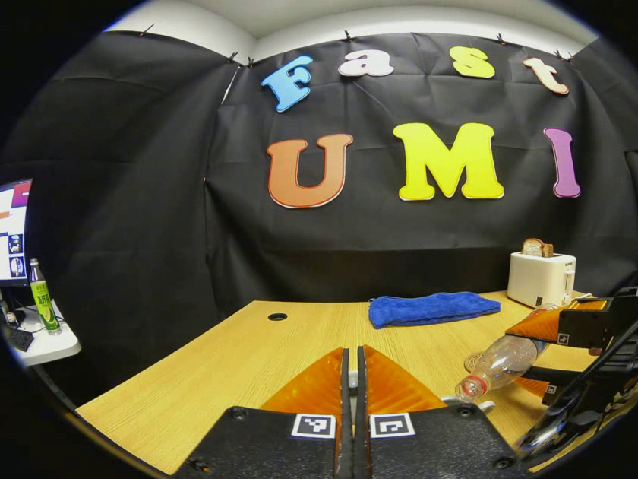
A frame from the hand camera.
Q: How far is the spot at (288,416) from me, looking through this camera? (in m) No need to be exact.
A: 0.07 meters
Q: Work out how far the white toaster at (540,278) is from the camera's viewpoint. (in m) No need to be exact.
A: 0.41 meters
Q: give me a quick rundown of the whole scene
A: A wide-angle view over a light wood table with a blue cloth and a white toaster toward the back, and black fabric hung behind it spelling Fast UMI in colourful letters. Orange-padded gripper fingers are at the bottom centre, and another gripper on the right is holding a clear bottle. Off to the left there's part of a screen and a green bottle on a white surface.
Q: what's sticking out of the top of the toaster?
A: slices of bread
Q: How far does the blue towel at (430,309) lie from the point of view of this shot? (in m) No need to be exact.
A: 0.50 meters
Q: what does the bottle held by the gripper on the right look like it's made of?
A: clear plastic
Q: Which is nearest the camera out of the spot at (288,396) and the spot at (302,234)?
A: the spot at (288,396)
